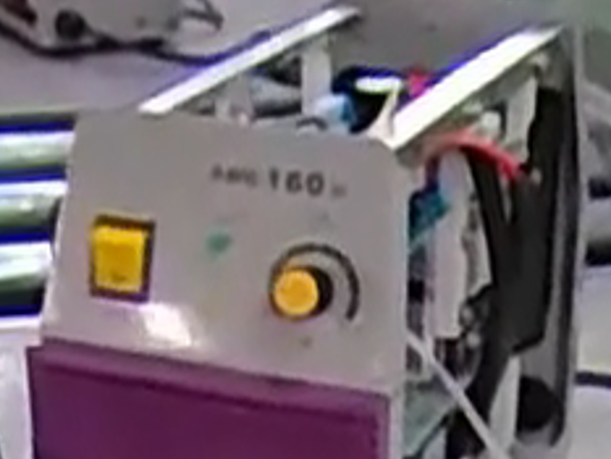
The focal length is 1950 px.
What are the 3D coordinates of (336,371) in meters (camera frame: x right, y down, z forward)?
(0.012, 0.055, 0.759)

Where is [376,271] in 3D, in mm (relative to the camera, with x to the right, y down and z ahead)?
(26, 16, 721)

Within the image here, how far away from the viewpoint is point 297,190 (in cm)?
70.3

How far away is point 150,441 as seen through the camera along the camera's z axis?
0.714 m

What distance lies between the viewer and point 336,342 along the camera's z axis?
0.738m

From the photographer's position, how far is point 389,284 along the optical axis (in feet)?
2.400

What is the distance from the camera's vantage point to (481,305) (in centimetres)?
89.8

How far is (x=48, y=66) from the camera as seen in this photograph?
1.869 metres

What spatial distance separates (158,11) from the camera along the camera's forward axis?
1.841m

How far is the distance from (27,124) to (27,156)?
0.147ft

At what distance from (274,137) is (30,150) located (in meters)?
0.915

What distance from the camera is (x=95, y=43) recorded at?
182.3 centimetres

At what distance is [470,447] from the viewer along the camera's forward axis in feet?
3.017

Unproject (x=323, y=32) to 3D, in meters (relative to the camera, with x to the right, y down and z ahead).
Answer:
(0.009, -0.095, 0.949)
